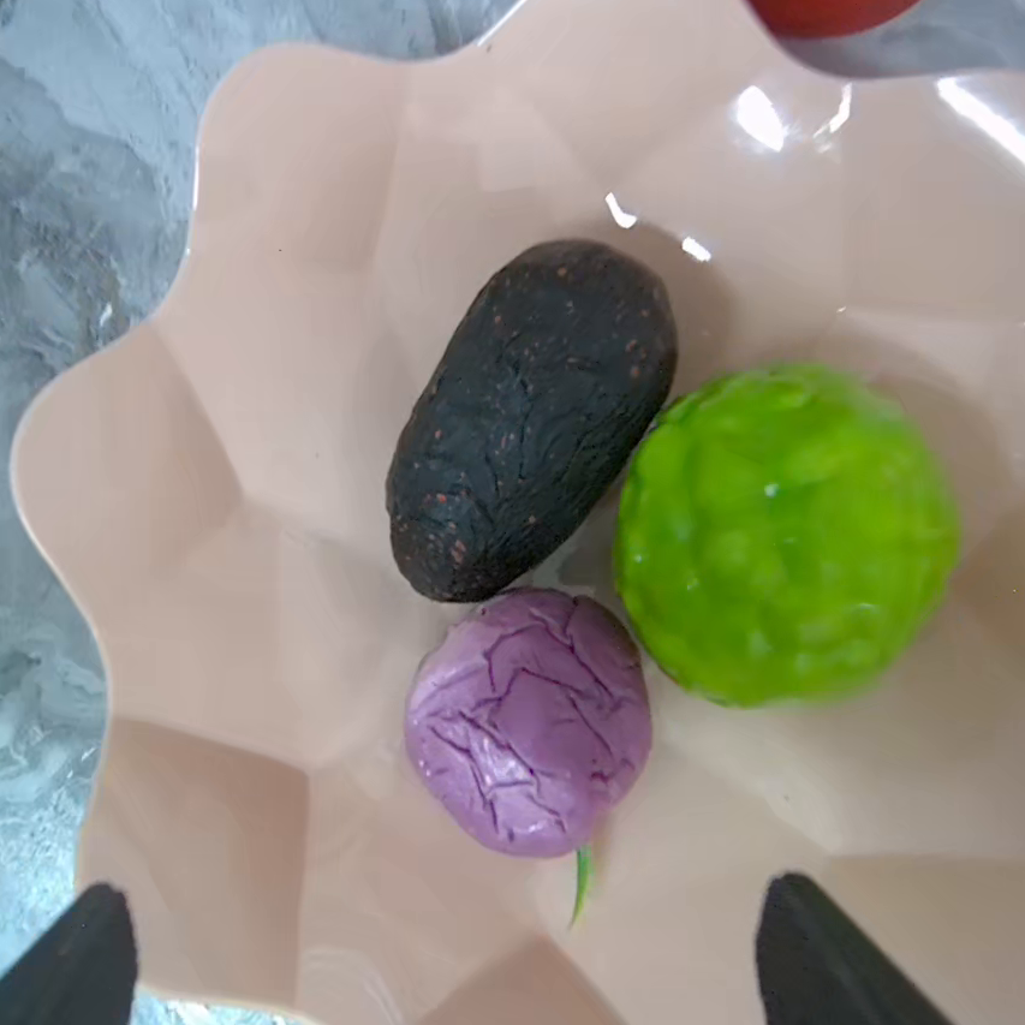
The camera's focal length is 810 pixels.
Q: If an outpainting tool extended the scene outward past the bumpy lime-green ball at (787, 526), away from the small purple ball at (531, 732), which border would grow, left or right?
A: right
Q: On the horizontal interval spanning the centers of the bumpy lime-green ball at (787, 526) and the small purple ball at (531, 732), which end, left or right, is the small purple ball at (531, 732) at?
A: left
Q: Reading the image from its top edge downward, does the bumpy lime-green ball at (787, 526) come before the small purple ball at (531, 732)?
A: yes
